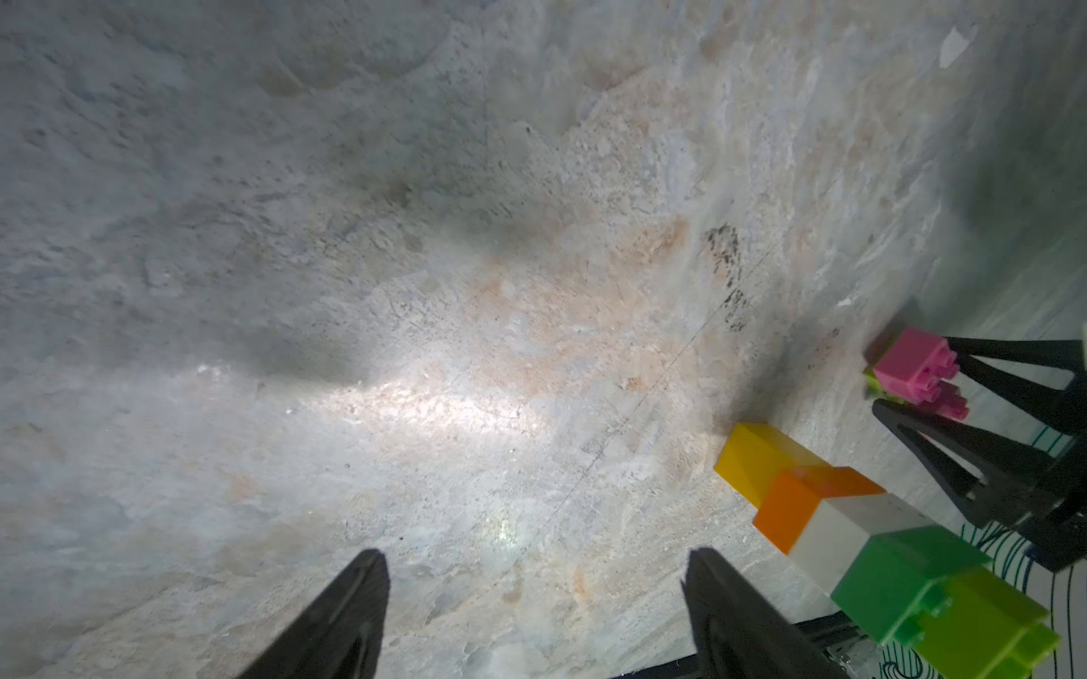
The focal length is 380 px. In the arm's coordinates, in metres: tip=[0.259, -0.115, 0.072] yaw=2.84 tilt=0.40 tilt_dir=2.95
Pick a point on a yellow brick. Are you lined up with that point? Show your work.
Yellow brick: at (760, 451)
Where the gripper would land: (473, 417)
Offset right in the picture ~ 0.149 m
Offset up in the picture ~ -0.048 m
Picture right, in the arm's axes = (cos(yaw), sin(yaw)) = (cos(2.84), sin(2.84)) = (-0.955, 0.297)
Picture up, in the arm's axes = (-sin(yaw), cos(yaw)) = (-0.297, -0.955)
Move = offset right * picture right + offset up * picture up = 0.149 * (-0.955, 0.297) + (-0.048) * (-0.297, -0.955) = (-0.128, 0.090) m
Target = tip + move = (0.259, -0.115) + (-0.128, 0.090) = (0.131, -0.025) m
Length of the move = sqrt((-0.128)**2 + 0.090**2) = 0.156 m
Lined up (within 0.02 m)? 0.156 >= 0.02, so no
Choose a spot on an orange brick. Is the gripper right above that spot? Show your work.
Orange brick: at (801, 486)
Where the gripper would land: (473, 417)
Offset right in the picture ~ 0.138 m
Offset up in the picture ~ -0.042 m
Picture right, in the arm's axes = (cos(yaw), sin(yaw)) = (cos(2.84), sin(2.84)) = (-0.955, 0.297)
Picture up, in the arm's axes = (-sin(yaw), cos(yaw)) = (-0.297, -0.955)
Move = offset right * picture right + offset up * picture up = 0.138 * (-0.955, 0.297) + (-0.042) * (-0.297, -0.955) = (-0.119, 0.081) m
Target = tip + move = (0.259, -0.115) + (-0.119, 0.081) = (0.140, -0.034) m
Length of the move = sqrt((-0.119)**2 + 0.081**2) = 0.144 m
Lined up (within 0.02 m)? 0.144 >= 0.02, so no
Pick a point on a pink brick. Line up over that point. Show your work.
Pink brick: at (915, 364)
Where the gripper would land: (473, 417)
Offset right in the picture ~ 0.273 m
Offset up in the picture ~ -0.022 m (measured in the arm's xy plane; from this camera angle, the point appears above the landing spot)
Picture right, in the arm's axes = (cos(yaw), sin(yaw)) = (cos(2.84), sin(2.84)) = (-0.955, 0.297)
Picture up, in the arm's axes = (-sin(yaw), cos(yaw)) = (-0.297, -0.955)
Move = offset right * picture right + offset up * picture up = 0.273 * (-0.955, 0.297) + (-0.022) * (-0.297, -0.955) = (-0.254, 0.102) m
Target = tip + move = (0.259, -0.115) + (-0.254, 0.102) = (0.005, -0.013) m
Length of the move = sqrt((-0.254)**2 + 0.102**2) = 0.274 m
Lined up before the move (within 0.02 m)? 0.274 >= 0.02, so no
